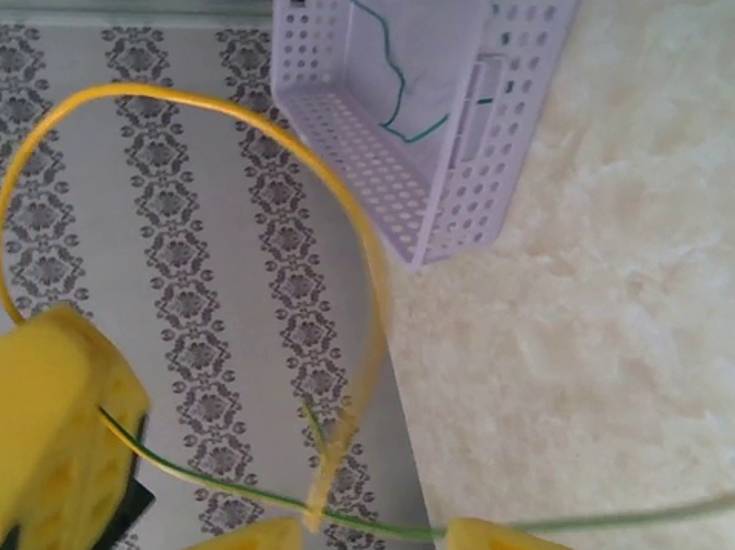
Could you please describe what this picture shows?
A view from above shows a plastic basket with holes, some loose cables or wires, and yellow gripper parts over a patterned surface and a marbled one.
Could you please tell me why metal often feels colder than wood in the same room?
Metal conducts heat away from your hand faster than wood does.
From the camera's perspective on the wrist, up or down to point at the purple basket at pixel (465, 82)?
Up.
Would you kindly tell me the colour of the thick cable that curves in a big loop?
The thick looping cable is yellow.
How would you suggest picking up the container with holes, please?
Grip it gently by its rim.
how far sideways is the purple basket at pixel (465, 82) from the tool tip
Right 56 mm.
